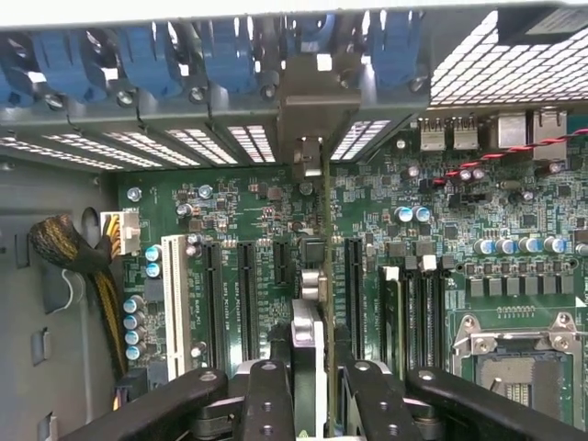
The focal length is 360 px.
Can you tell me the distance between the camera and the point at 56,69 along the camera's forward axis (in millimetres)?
88

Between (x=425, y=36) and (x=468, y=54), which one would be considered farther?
(x=468, y=54)

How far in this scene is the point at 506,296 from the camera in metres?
0.211

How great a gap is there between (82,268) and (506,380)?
0.771 ft

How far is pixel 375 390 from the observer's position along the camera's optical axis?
0.092 m

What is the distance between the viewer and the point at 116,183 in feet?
0.704

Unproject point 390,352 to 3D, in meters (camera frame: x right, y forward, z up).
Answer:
(0.056, 0.210, -0.074)

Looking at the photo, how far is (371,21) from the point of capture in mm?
88

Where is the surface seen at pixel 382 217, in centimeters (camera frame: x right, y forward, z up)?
(5.2, 21.1, 0.5)

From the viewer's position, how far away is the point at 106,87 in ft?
0.320

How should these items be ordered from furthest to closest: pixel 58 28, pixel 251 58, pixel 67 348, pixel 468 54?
pixel 67 348, pixel 468 54, pixel 251 58, pixel 58 28

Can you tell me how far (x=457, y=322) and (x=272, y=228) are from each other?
0.122 metres

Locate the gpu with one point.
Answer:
(313,276)

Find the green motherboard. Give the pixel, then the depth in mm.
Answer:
(459, 211), 210 mm

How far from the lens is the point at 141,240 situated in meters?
0.212

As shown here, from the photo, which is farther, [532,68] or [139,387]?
[139,387]

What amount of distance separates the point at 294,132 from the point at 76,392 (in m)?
0.168

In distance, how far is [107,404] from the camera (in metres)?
0.203

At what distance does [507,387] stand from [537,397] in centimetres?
1.9
